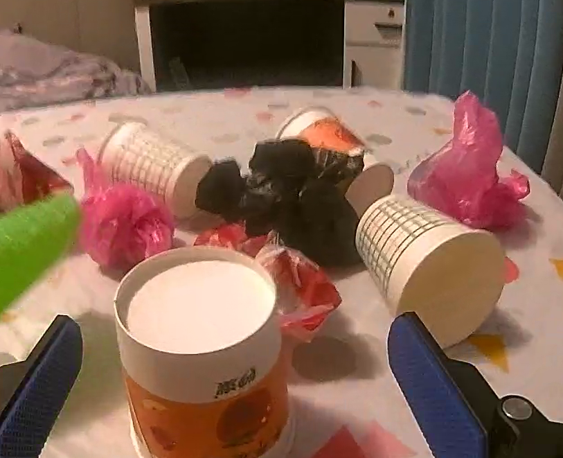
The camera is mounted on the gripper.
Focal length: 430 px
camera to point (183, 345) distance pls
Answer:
11.5 cm
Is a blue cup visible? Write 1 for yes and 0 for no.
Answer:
0
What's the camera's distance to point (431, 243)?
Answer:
19.1 cm
